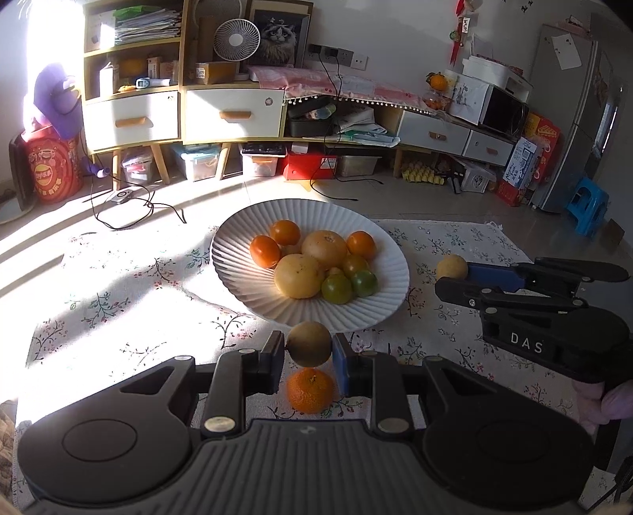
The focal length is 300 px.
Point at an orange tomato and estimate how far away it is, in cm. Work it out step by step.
Pixel: (264, 251)
Opposite edges: (254, 262), (274, 241)
Size in pixels = √((274 − 254)² + (262 − 241)²) = 29 px
Real size ≈ 2.9 cm
Depth = focal length × real size / size in pixels = 300 × 2.9 / 29 = 30.0 cm
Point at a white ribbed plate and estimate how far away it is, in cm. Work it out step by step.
Pixel: (251, 283)
Opposite edges: (211, 250), (409, 278)
Size in pixels = √((409 − 211)² + (278 − 250)²) = 200 px
Real size ≈ 20.4 cm
Depth = focal length × real size / size in pixels = 300 × 20.4 / 200 = 30.6 cm
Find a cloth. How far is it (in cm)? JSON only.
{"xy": [143, 297], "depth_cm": 26.1}
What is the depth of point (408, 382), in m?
0.09
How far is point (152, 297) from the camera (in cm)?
26.3
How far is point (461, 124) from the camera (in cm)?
123.4
